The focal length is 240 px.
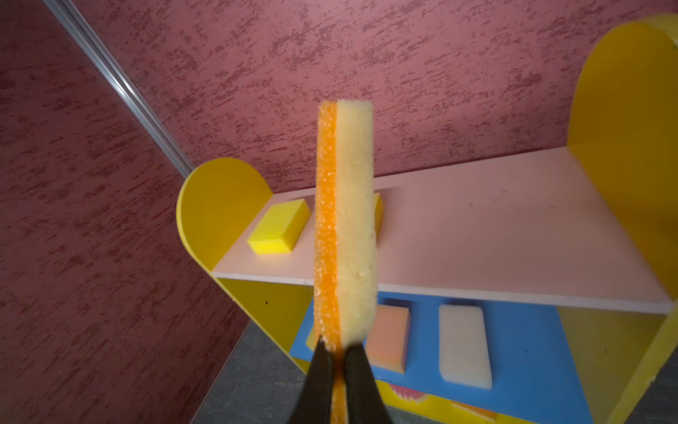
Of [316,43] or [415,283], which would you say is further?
[316,43]

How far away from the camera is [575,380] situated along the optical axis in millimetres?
325

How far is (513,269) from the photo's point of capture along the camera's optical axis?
206mm

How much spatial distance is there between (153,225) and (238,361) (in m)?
0.459

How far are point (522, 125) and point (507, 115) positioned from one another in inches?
1.15

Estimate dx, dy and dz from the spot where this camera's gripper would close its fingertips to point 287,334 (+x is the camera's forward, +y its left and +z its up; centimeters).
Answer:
(43.7, 10.4, -21.9)

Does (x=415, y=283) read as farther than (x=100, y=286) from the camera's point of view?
No

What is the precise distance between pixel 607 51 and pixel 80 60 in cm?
93.3

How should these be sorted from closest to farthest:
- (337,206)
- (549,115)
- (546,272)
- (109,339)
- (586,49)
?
1. (337,206)
2. (546,272)
3. (586,49)
4. (549,115)
5. (109,339)

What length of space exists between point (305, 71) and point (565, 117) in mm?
421

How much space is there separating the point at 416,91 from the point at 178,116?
1.990 ft

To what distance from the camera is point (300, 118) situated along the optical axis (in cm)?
50.4

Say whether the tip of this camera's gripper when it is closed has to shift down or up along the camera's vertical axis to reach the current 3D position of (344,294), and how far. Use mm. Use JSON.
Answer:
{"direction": "up", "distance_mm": 23}

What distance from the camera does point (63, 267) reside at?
516mm

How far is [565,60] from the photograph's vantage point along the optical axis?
1.043ft

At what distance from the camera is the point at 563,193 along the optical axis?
24.2 cm

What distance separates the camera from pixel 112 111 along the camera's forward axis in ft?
2.009

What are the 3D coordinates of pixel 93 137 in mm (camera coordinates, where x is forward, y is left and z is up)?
(575, 585, 155)

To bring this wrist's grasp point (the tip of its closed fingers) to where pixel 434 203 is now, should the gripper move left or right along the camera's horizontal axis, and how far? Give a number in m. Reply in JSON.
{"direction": "right", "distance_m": 0.130}

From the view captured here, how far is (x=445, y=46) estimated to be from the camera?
0.349m

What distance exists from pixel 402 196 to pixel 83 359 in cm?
75.9

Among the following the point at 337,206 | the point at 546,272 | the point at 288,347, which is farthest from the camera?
the point at 288,347

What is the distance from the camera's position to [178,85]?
1.873 feet

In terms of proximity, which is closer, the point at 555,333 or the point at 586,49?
the point at 586,49

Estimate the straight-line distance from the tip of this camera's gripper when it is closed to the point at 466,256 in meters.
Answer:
0.191

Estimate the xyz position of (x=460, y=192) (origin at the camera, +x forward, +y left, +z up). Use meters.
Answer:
(0.303, -0.160, 0.016)

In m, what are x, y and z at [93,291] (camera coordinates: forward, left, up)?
(0.552, 0.562, -0.187)
